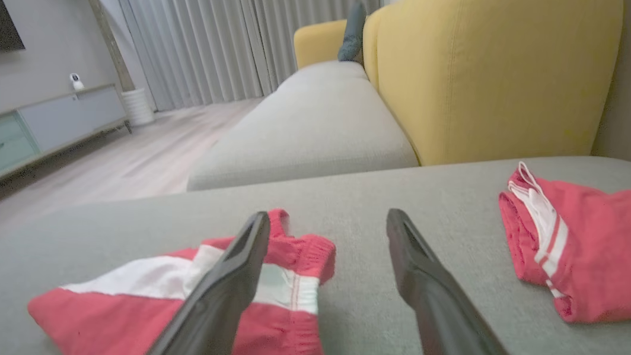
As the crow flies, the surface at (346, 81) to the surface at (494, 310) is 137 cm.
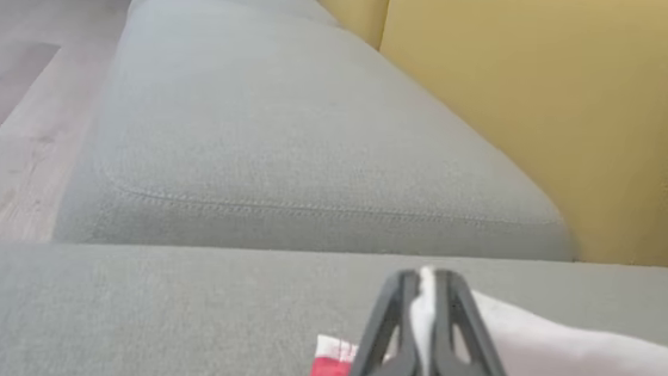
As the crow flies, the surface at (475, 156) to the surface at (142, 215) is 42 cm.
